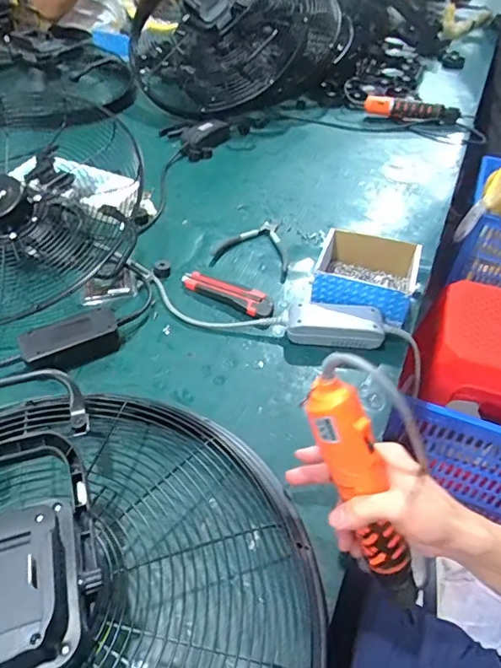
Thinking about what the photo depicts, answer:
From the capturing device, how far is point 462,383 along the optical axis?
3.172 ft

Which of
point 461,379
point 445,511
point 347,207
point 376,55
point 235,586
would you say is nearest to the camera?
point 445,511

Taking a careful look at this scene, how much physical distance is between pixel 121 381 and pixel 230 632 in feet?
0.980

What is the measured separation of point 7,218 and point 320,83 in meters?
0.882

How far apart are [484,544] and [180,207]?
680 millimetres

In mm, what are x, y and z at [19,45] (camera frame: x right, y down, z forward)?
(-530, -663, 1093)

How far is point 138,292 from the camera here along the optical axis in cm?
69.0

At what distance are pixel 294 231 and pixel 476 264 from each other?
1006mm

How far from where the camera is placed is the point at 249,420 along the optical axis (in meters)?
0.551

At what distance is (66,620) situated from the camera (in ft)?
1.046

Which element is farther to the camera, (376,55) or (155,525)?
(376,55)

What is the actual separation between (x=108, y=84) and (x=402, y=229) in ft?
2.596

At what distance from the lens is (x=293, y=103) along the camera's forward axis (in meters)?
1.185

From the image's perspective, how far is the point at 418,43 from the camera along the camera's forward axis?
148.8cm

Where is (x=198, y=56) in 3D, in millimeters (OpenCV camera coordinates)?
(-131, -701, 1200)

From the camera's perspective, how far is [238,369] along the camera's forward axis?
1.984ft

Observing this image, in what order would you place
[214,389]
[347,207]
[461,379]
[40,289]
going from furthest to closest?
[461,379] > [347,207] > [40,289] > [214,389]

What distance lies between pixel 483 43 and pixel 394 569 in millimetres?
1727

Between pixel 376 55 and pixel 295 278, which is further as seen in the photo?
pixel 376 55

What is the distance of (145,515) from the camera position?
1.555 feet

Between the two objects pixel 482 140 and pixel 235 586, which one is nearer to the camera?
pixel 235 586

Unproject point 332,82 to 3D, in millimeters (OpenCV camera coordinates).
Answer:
(211, -646, 1222)

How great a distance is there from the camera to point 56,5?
1615mm
